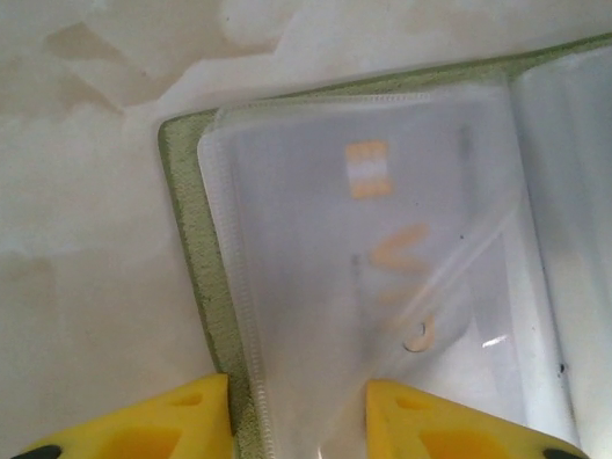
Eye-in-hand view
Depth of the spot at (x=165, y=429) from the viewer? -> 0.069 metres
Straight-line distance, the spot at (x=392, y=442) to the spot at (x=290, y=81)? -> 0.073 metres
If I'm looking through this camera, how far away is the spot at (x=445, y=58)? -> 0.104 metres
